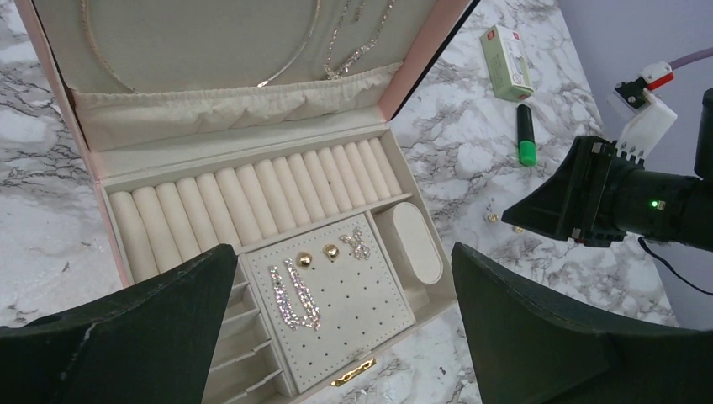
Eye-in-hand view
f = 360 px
> Guess how far the white-green packet near (510, 61) is from the lens. I need it in inches.
Approximately 22 in.
> So is the spot at pixel (142, 332) further from the camera than 2 in, would you say? (yes/no)
yes
> Depth of the lid near (210, 42) from the viewer? I need it in inches.
I'd estimate 7 in.
> Estimate the depth separation of the green marker near (525, 135) relative to the spot at pixel (123, 293). I need it in inches.
My estimate is 18 in.
